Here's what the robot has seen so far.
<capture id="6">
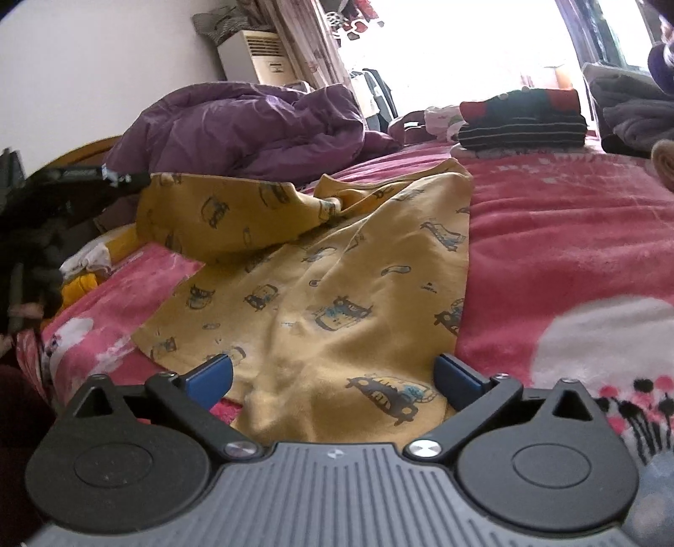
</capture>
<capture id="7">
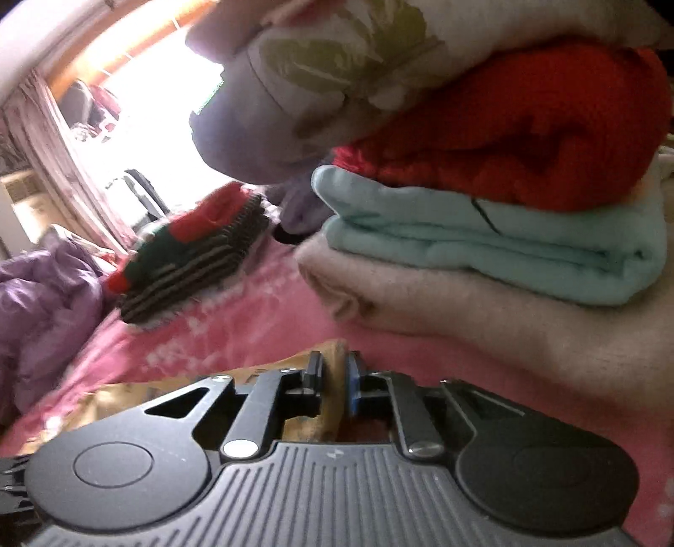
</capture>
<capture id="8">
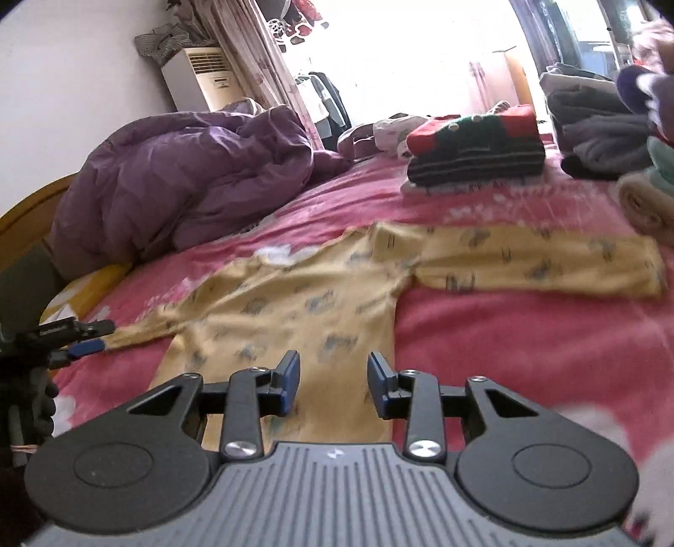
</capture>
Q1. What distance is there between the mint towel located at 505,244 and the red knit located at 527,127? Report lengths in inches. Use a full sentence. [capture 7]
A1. In the real scene, the mint towel located at 505,244 and the red knit located at 527,127 are separated by 1.9 inches, point to point.

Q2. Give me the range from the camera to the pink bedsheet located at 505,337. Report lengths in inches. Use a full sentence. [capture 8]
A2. The camera sees the pink bedsheet located at 505,337 at a depth of 7.3 inches.

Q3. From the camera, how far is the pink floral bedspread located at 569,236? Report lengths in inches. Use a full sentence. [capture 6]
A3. The distance from the camera to the pink floral bedspread located at 569,236 is 6.5 inches.

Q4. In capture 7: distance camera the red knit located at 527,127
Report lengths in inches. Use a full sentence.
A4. The distance between the lens and the red knit located at 527,127 is 2.5 inches.

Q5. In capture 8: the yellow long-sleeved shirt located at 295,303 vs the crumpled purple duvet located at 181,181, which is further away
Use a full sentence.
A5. Between the yellow long-sleeved shirt located at 295,303 and the crumpled purple duvet located at 181,181, the greater distance from the camera belongs to the crumpled purple duvet.

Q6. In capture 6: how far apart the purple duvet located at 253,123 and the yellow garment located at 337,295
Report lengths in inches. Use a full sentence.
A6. From the purple duvet located at 253,123 to the yellow garment located at 337,295 it is 29.9 inches.

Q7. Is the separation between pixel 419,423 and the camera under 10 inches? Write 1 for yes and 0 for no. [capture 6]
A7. 1

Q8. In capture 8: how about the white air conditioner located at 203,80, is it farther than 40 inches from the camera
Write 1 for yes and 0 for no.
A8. 1

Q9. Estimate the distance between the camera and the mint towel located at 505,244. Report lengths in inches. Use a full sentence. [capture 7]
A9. Seen from the camera, the mint towel located at 505,244 lies at a depth of 4.0 inches.

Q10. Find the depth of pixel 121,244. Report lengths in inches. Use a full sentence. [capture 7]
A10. Pixel 121,244 has a depth from the camera of 73.0 inches.

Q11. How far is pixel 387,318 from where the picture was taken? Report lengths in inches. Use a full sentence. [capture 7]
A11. Pixel 387,318 appears at a camera distance of 6.8 inches.

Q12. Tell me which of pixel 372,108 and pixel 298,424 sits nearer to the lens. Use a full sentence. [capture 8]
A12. In the comparison between pixel 372,108 and pixel 298,424, the closer to the camera is pixel 298,424.

